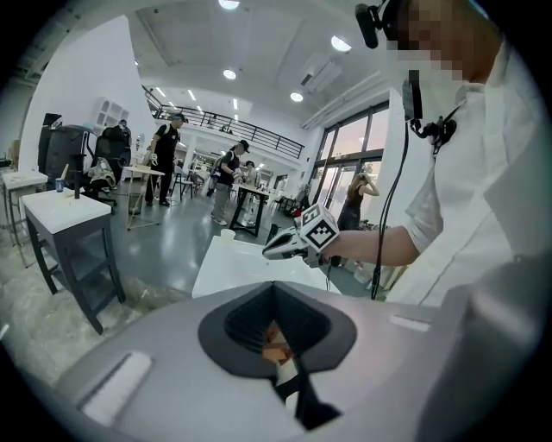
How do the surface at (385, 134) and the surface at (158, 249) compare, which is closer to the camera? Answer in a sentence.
Between the surface at (385, 134) and the surface at (158, 249), the one that comes first in depth is the surface at (158, 249).
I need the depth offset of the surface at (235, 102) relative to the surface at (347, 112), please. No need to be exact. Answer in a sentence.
Subtracting the depth of the surface at (347, 112) from that of the surface at (235, 102) gives 1.0 metres.
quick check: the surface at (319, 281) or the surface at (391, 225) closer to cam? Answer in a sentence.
For the surface at (319, 281) versus the surface at (391, 225), closer to the camera is the surface at (319, 281).
